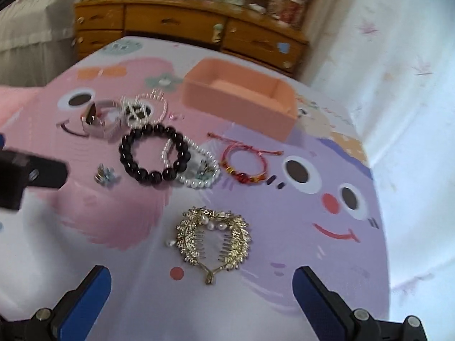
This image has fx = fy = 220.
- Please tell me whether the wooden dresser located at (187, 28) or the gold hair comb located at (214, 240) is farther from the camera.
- the wooden dresser
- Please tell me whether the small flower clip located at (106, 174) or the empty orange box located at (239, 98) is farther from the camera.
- the empty orange box
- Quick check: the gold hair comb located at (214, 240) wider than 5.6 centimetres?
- yes
